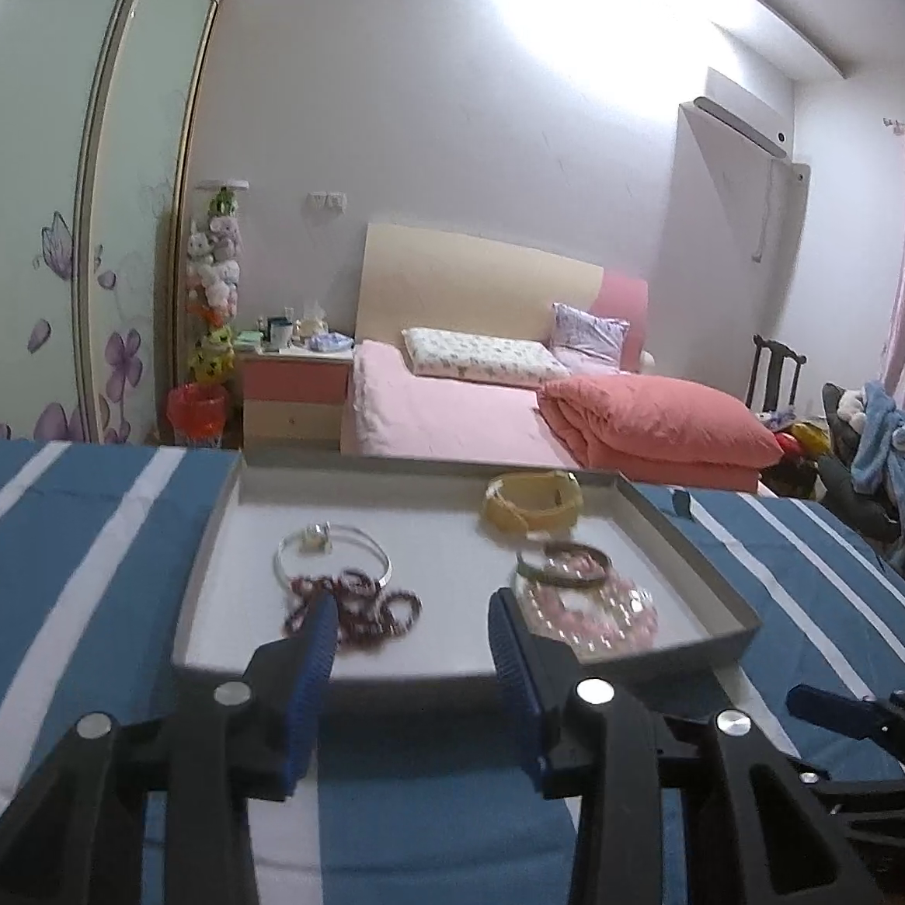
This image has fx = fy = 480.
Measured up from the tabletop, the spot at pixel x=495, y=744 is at 0.0 centimetres.
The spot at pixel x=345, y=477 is 1.9 centimetres above the tabletop.
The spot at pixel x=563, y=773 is 12.1 centimetres above the tabletop.
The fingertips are 9.6 centimetres off the tabletop.
